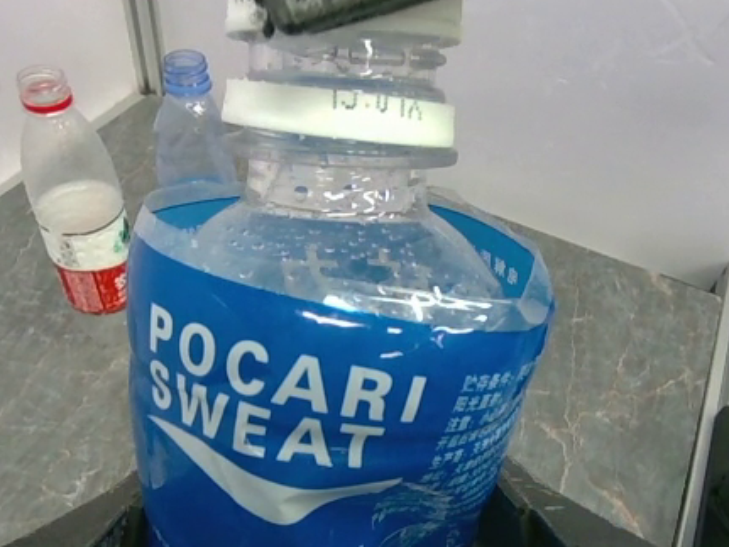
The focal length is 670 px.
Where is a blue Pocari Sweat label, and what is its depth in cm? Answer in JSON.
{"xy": [322, 444], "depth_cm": 7.7}
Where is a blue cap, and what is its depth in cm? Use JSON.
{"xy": [186, 78], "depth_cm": 44.4}
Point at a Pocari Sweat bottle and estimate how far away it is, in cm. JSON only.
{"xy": [337, 334], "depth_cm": 7.2}
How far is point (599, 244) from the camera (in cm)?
73.4
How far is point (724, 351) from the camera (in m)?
0.606
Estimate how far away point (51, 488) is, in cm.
48.0
